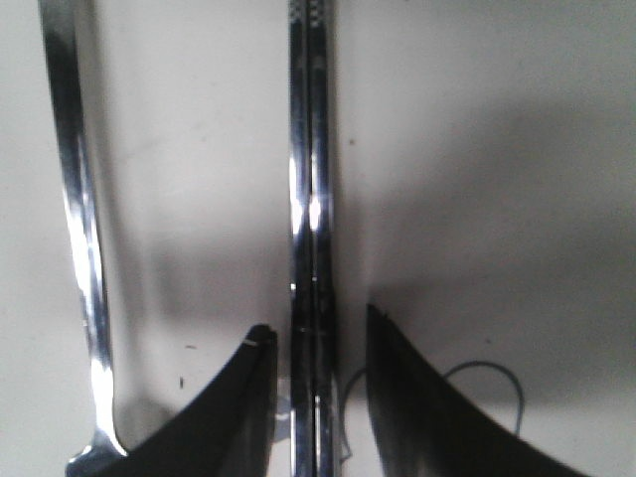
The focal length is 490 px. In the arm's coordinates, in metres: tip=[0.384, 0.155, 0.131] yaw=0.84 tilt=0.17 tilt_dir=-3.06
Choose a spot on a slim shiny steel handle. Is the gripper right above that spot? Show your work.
Slim shiny steel handle: pixel (58, 29)
Spot straight below the gripper: (331, 343)
Error right in the picture ≈ -0.057 m
Error up in the picture ≈ 0.076 m
Picture right, in the arm's axes = (cos(yaw), sin(yaw)) = (cos(0.84), sin(0.84)) = (0.667, 0.745)
Picture up, in the arm's axes = (-sin(yaw), cos(yaw)) = (-0.745, 0.667)
Move = error right × picture right + error up × picture up = -0.057 × (0.667, 0.745) + 0.076 × (-0.745, 0.667) = (-0.095, 0.008) m
Target = tip + move = (0.384, 0.155) + (-0.095, 0.008) = (0.289, 0.163) m
Distance to move = √((-0.095)² + 0.008²) = 0.095 m
Lined up (within 0.02 m)? 0.095 ≥ 0.02, so no
